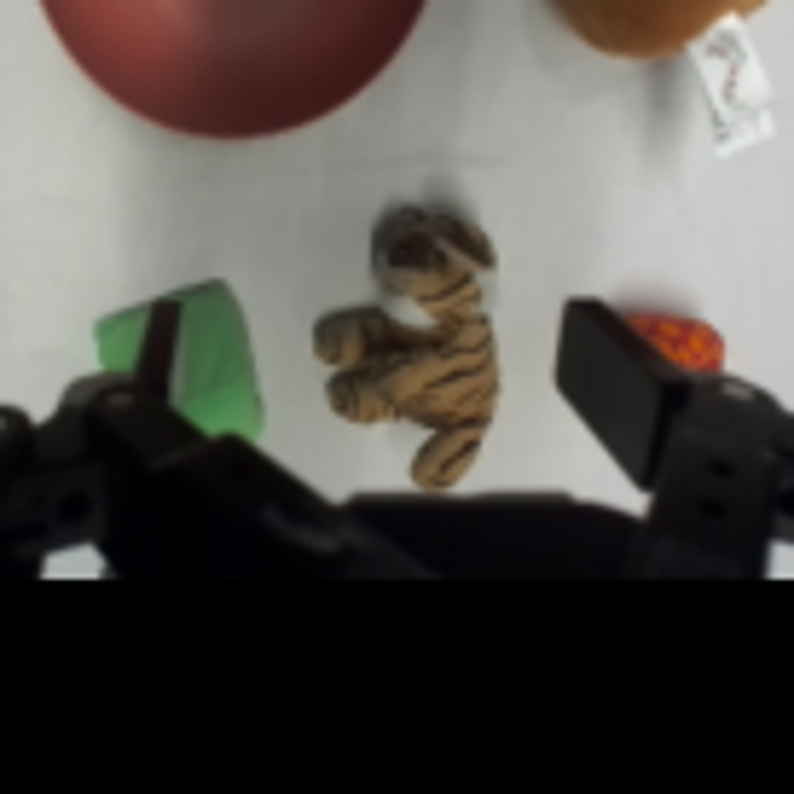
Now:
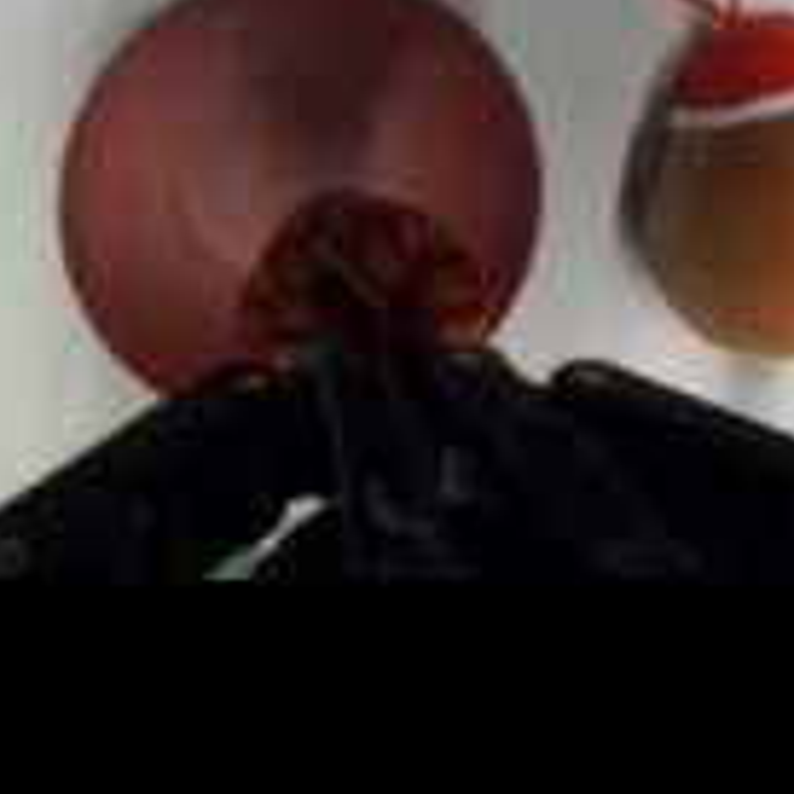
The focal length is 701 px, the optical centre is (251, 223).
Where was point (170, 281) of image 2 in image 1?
[133, 29]
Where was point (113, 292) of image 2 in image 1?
[79, 23]
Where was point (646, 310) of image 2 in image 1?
[562, 54]
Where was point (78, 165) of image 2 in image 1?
out of view
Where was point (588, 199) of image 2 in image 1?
out of view
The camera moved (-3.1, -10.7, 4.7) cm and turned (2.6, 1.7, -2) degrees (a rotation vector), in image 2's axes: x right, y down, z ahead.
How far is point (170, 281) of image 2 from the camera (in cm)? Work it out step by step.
In image 1: (133, 29)
Lens distortion: small
Without the rotation = (133, 29) rotated by (-2.6, -1.7, 2) degrees = (119, 58)
Disparity in y = 58 - 281 = -223 px
Pixels from centre = 58 - 223 = -165 px
Depth = (focal length × move down - pixels from centre × move ahead) / disparity = (701 × (-10.7) - (-165) × 4.7) / (-223) = (-7500.7 - (-775.5)) / (-223) = -6725.2 / (-223) = 30.2 cm
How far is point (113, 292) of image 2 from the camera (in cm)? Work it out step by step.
In image 1: (79, 23)
Lens distortion: small
Without the rotation = (79, 23) rotated by (-2.6, -1.7, 2) degrees = (66, 49)
Disparity in y = 49 - 292 = -243 px
Pixels from centre = 49 - 223 = -174 px
Depth = (focal length × move down - pixels from centre × move ahead) / disparity = (701 × (-10.7) - (-174) × 4.7) / (-243) = (-7500.7 - (-817.8)) / (-243) = -6682.9 / (-243) = 27.5 cm
